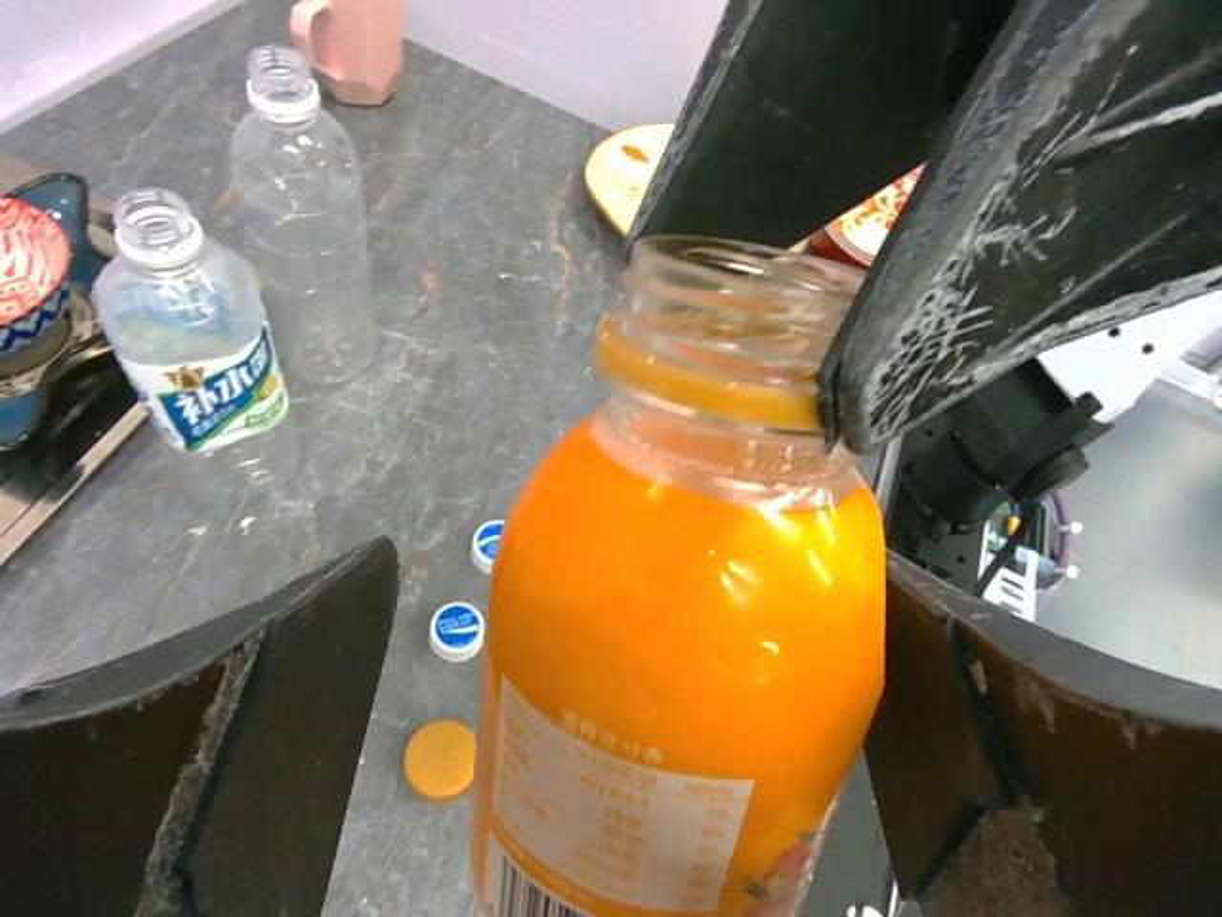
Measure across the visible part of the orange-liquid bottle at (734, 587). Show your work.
Real size ≈ 5.1 cm
Endpoints: (493, 571), (882, 597)
Size in pixels = √((882 − 493)² + (597 − 571)²) = 390 px
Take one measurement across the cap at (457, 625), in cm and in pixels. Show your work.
Real size ≈ 3.1 cm
Endpoints: (457, 602), (457, 660)
Size in pixels = 660 − 602 = 58 px
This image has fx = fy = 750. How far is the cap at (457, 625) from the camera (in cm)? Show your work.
Depth = focal length × real size ÷ size in pixels = 750 × 3.1 ÷ 58 = 40.1 cm
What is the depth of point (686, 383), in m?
0.088
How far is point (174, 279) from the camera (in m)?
0.310
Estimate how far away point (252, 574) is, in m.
0.421
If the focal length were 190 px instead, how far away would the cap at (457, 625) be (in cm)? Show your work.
Depth = focal length × real size ÷ size in pixels = 190 × 3.1 ÷ 58 = 10.2 cm
